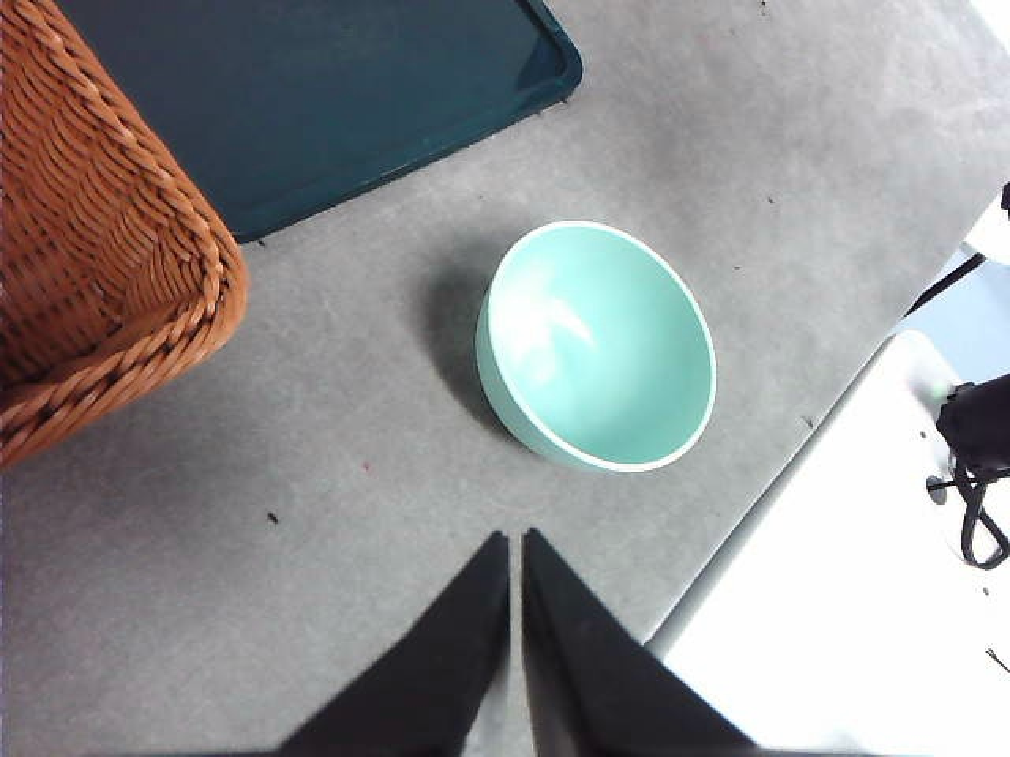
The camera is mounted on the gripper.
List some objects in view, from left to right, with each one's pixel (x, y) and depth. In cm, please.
brown wicker basket: [119, 276]; 27.0 cm
dark teal tray: [283, 112]; 34.3 cm
mint green bowl: [594, 352]; 37.5 cm

